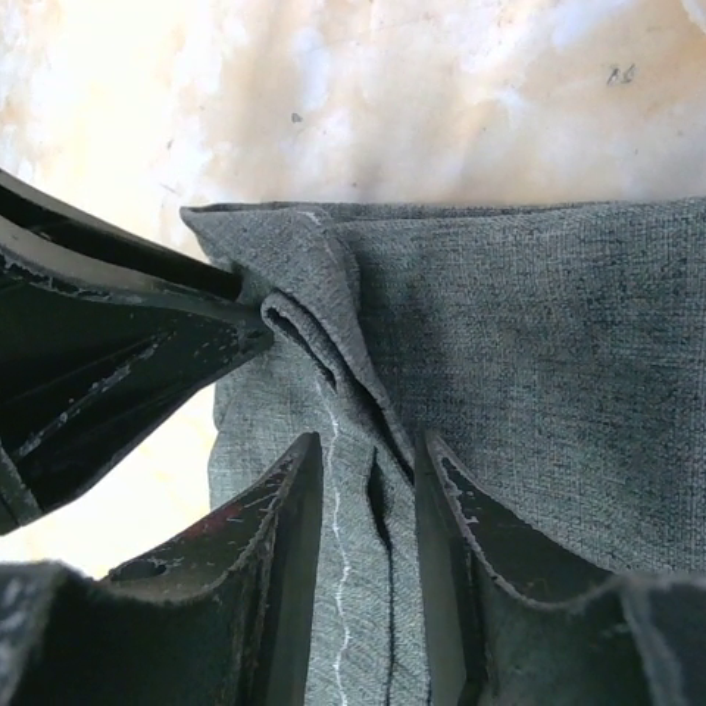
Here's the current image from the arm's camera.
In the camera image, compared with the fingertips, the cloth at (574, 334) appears higher.
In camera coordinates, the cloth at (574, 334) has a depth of 15 cm.
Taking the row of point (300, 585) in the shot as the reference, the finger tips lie above it.
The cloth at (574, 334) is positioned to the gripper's right.
